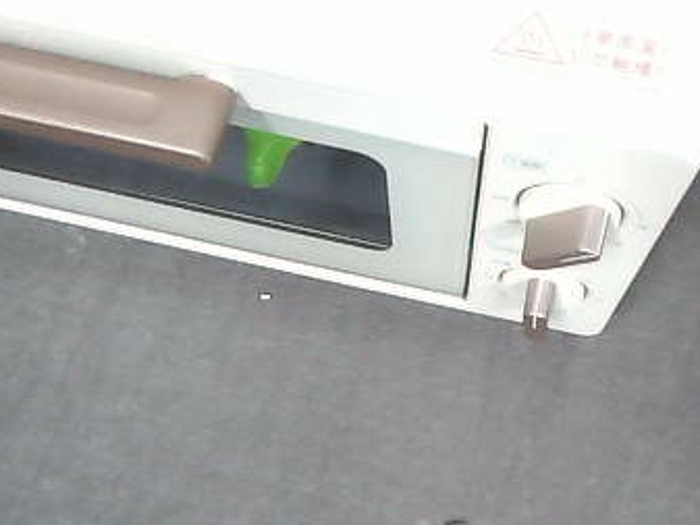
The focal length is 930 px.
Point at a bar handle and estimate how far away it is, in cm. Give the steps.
Position in the image: (19, 86)
Endpoints: (6, 130), (24, 46)
Apparent span = √((24 − 6)² + (130 − 46)²) = 86 px
Real span ≈ 2.6 cm
Depth = focal length × real span ÷ apparent span = 930 × 2.6 ÷ 86 = 28.1 cm
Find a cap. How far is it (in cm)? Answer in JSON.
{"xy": [271, 158], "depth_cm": 35.6}
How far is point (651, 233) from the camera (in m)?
0.32
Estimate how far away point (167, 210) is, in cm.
41.4
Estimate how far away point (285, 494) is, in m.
0.44
